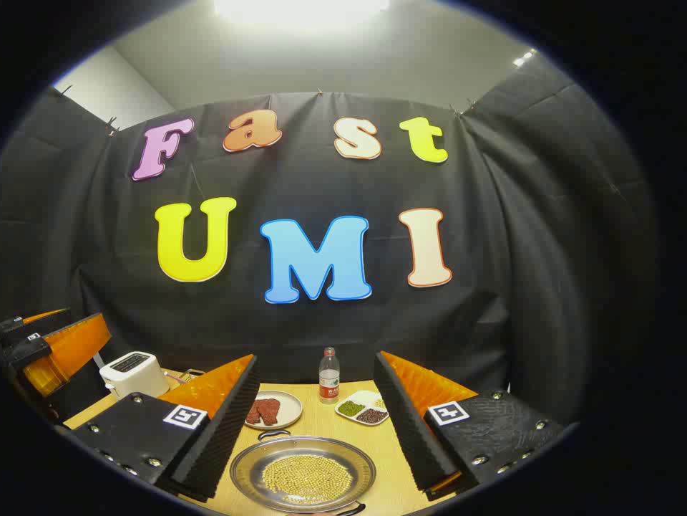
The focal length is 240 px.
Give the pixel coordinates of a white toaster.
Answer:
(132,373)

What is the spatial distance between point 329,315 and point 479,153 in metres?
1.159

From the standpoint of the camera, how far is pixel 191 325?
63.7 cm

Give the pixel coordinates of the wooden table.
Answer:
(386,459)

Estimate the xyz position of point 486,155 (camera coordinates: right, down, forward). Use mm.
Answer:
(793, -617, 938)

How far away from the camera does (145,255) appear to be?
0.603 metres

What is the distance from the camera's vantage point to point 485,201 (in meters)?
0.876

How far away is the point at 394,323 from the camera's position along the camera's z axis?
0.768 metres

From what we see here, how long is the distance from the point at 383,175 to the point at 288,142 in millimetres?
417

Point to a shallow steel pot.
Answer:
(303, 473)

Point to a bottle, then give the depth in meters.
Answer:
[329,375], 0.589 meters

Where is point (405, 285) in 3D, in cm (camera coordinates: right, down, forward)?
(22.1, 10.9, 78.9)

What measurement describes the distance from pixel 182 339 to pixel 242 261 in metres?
0.397

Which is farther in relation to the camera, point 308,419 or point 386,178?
point 386,178

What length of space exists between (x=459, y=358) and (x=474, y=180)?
0.883 m

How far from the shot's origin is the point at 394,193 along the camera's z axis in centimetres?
84.7

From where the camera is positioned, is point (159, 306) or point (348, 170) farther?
point (348, 170)

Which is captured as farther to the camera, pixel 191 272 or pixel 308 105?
pixel 308 105

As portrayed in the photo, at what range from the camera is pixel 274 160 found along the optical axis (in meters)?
0.797

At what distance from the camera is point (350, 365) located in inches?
29.34

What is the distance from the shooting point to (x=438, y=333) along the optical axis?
0.771 metres
